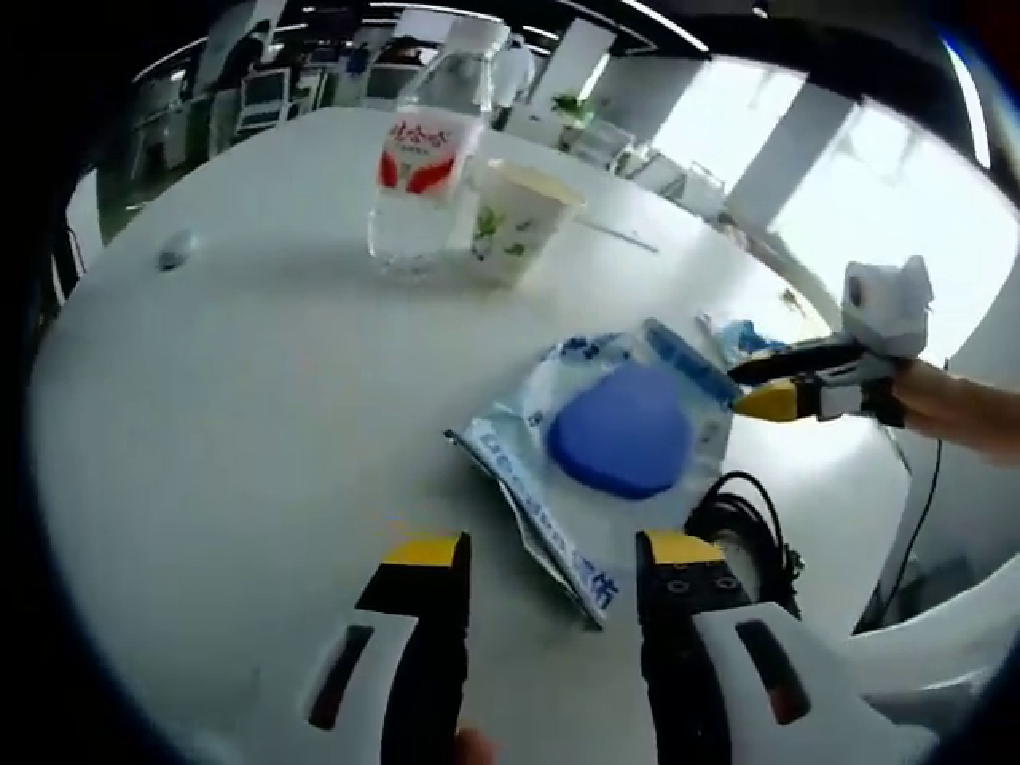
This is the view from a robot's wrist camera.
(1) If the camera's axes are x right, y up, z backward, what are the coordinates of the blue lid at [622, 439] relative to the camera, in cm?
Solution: (4.4, -2.5, -18.1)
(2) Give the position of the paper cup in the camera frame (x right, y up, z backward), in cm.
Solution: (-1.0, 11.5, -18.7)
